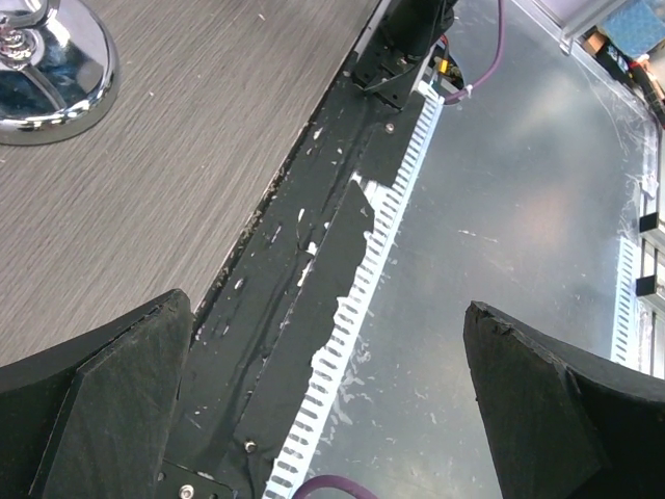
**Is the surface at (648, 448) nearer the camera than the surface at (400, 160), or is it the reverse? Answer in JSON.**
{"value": "surface at (648, 448)"}

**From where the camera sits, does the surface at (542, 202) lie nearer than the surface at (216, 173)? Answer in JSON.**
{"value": false}

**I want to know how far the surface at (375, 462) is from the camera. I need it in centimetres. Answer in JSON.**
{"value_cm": 38}

